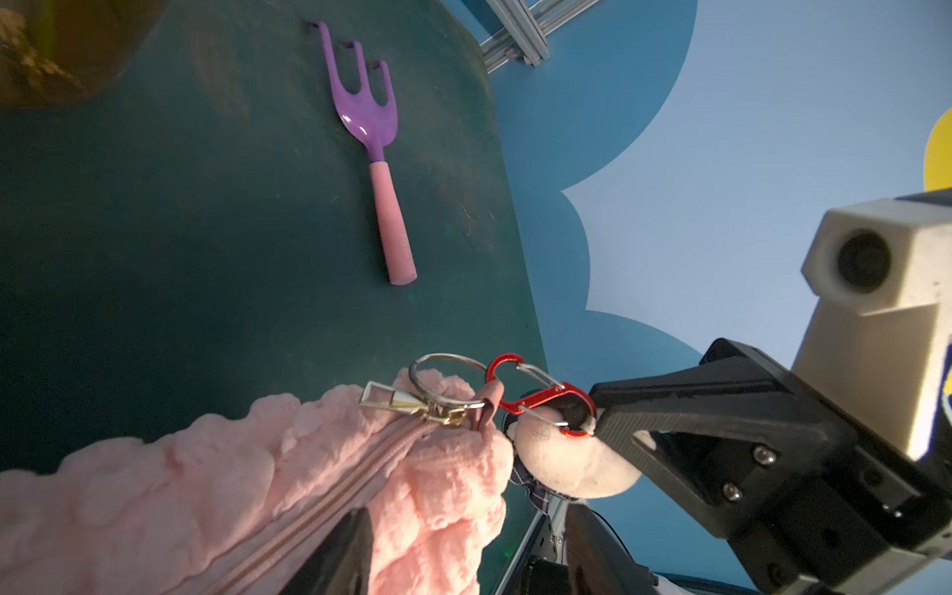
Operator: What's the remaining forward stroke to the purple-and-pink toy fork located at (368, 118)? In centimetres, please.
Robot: Approx. 26.5 centimetres.
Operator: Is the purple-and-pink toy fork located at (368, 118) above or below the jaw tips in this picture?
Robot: In the picture, the purple-and-pink toy fork located at (368, 118) is above the jaw tips.
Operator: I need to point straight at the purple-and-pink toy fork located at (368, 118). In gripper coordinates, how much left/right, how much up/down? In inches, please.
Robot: Shift 3.4 inches to the left and 4.2 inches up.
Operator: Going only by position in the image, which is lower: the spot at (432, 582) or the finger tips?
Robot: In the image, the spot at (432, 582) appears lower than the finger tips.
